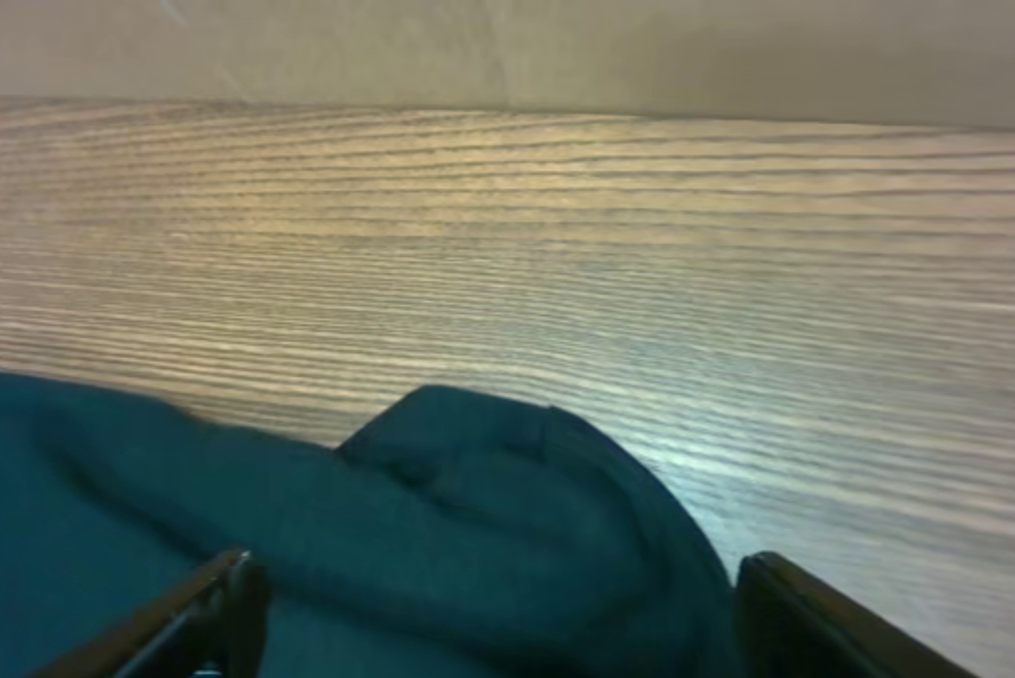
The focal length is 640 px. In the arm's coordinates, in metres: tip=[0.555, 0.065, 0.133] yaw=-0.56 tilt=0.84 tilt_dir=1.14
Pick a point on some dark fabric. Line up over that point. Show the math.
Dark fabric: at (497, 576)
Spot straight below the gripper: (554, 605)
Error right in the picture: about -0.019 m
Error up in the picture: about 0.009 m
Picture right, in the arm's axes = (cos(yaw), sin(yaw)) = (cos(-0.56), sin(-0.56)) = (0.847, -0.531)
Picture up, in the arm's axes = (-sin(yaw), cos(yaw)) = (0.531, 0.847)
Move = error right * picture right + error up * picture up = -0.019 * (0.847, -0.531) + 0.009 * (0.531, 0.847) = (-0.011, 0.018) m
New position = tip + move = (0.555, 0.065) + (-0.011, 0.018) = (0.544, 0.083) m
Distance to move = sqrt((-0.011)^2 + 0.018^2) = 0.021 m
Already lined up (within 0.02 m)? 0.021 >= 0.02, so no
